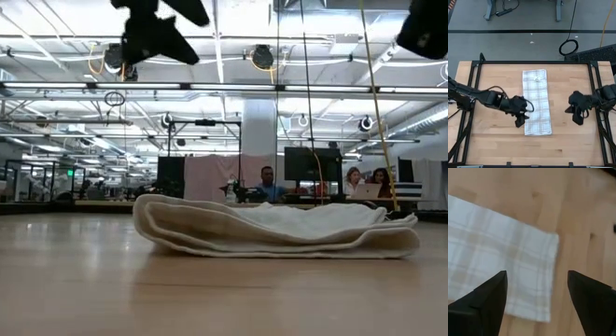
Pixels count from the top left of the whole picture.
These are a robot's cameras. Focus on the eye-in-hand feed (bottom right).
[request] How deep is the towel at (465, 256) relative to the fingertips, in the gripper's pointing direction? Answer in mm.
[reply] Looks like 152 millimeters.
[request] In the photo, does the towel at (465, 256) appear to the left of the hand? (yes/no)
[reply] Yes.
